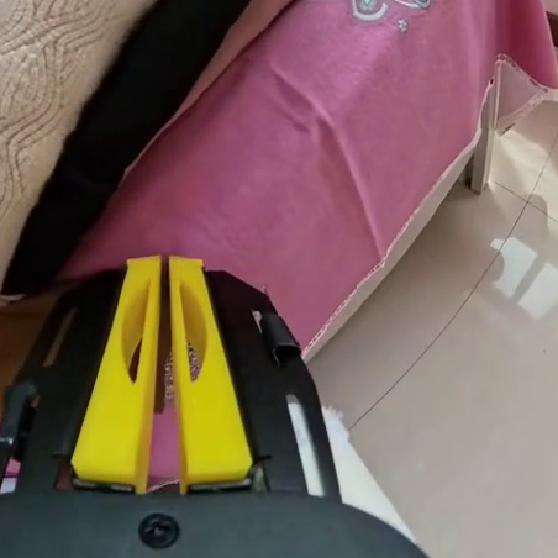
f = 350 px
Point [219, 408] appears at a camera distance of 7.0 centimeters.
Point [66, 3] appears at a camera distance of 6.0 centimeters.
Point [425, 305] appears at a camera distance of 53.6 centimeters.
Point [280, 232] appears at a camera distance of 19.0 centimeters.
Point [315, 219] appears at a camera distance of 20.5 centimeters.
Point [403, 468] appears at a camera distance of 46.3 centimeters.
